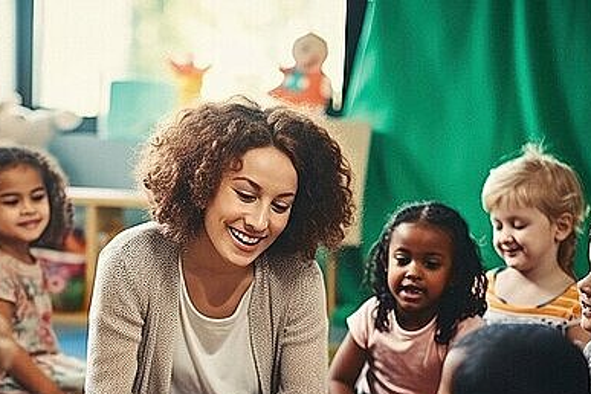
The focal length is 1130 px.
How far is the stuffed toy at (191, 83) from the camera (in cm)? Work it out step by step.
Opposite edges: (188, 57), (188, 106)
Physical span ≈ 17.8 cm
Span in pixels = 106 − 57 = 49 px
Depth = focal length × physical span / span in pixels = 1130 × 17.8 / 49 = 410.5 cm
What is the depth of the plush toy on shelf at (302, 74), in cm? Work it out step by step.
Opposite edges: (310, 32), (310, 109)
Physical span ≈ 27.0 cm
Span in pixels = 109 − 32 = 77 px
Depth = focal length × physical span / span in pixels = 1130 × 27.0 / 77 = 396.2 cm
